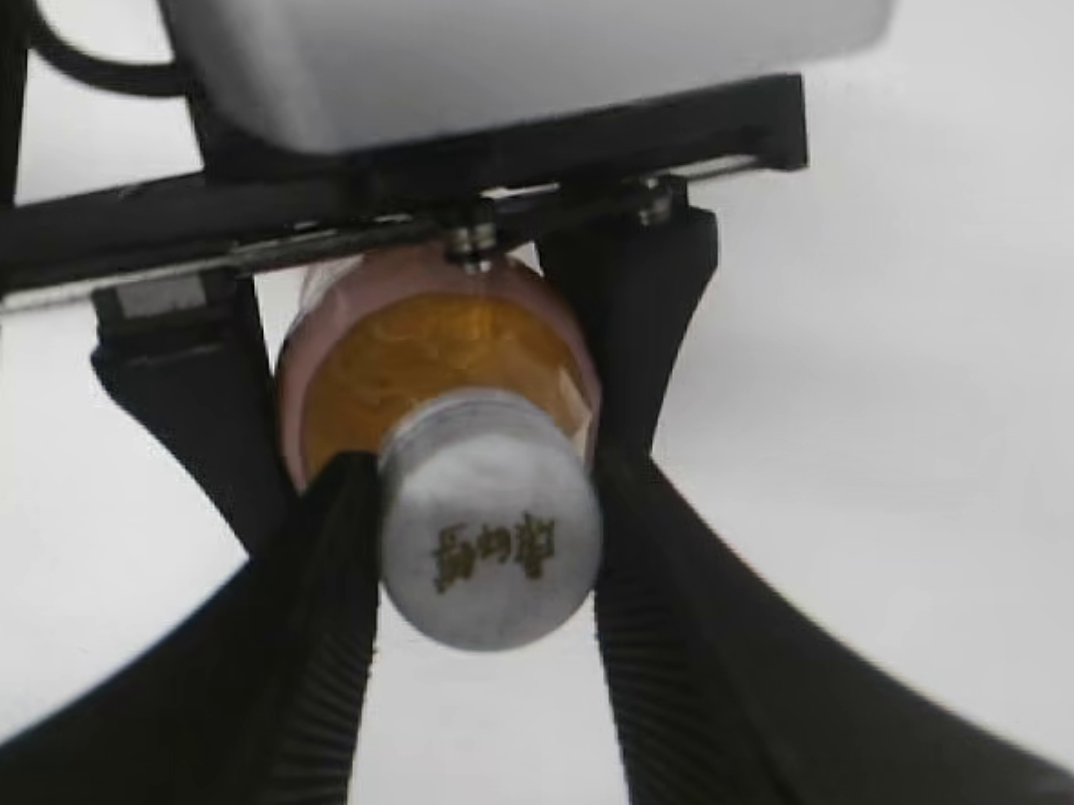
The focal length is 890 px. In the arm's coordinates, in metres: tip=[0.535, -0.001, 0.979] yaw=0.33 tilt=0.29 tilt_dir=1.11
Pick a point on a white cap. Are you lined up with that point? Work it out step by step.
White cap: at (487, 542)
Going straight down, the gripper lands at: (491, 522)
Error right in the image ≈ -0.004 m
Error up in the image ≈ 0.004 m
Image right, in the arm's axes = (cos(yaw), sin(yaw)) = (cos(0.33), sin(0.33)) = (0.946, 0.324)
Image up, in the arm's axes = (-sin(yaw), cos(yaw)) = (-0.324, 0.946)
Move = error right · image right + error up · image up = -0.004 · (0.946, 0.324) + 0.004 · (-0.324, 0.946) = (-0.005, 0.002) m
Goal = tip + move = (0.535, -0.001) + (-0.005, 0.002) = (0.530, 0.001) m
Length of the move = √((-0.005)² + 0.002²) = 0.005 m
Lined up (within 0.02 m)? 0.005 < 0.02, so yes
